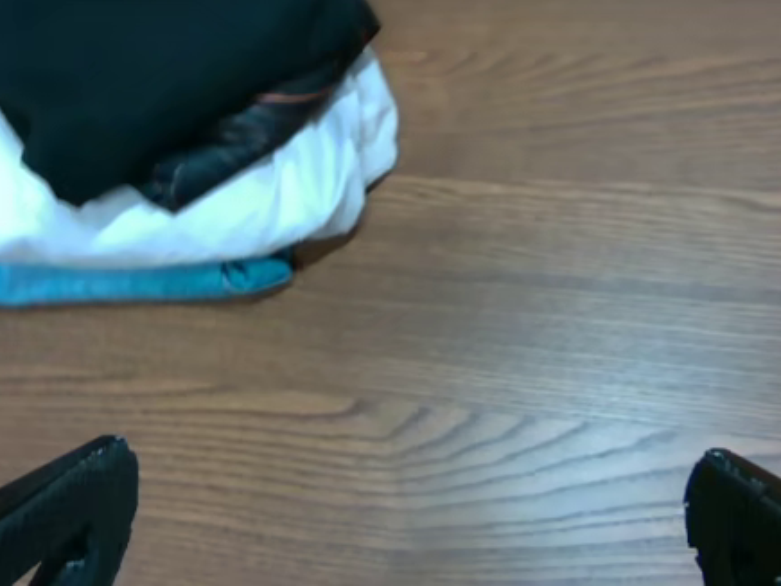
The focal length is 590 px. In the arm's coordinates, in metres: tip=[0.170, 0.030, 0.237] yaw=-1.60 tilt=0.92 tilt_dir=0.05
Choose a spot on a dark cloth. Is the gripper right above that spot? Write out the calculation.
Dark cloth: pixel (124, 38)
Where the gripper would land: (454, 529)
Offset right in the image ~ -0.175 m
Offset up in the image ~ 0.241 m
Image right, in the arm's axes = (cos(yaw), sin(yaw)) = (cos(-1.60), sin(-1.60)) = (-0.029, -1.000)
Image up, in the arm's axes = (-sin(yaw), cos(yaw)) = (1.000, -0.029)
Move = offset right * image right + offset up * image up = -0.175 * (-0.029, -1.000) + 0.241 * (1.000, -0.029) = (0.246, 0.168) m
Target = tip + move = (0.170, 0.030) + (0.246, 0.168) = (0.416, 0.198) m
Length of the move = sqrt(0.246**2 + 0.168**2) = 0.298 m
Lined up (within 0.02 m)? 0.298 >= 0.02, so no
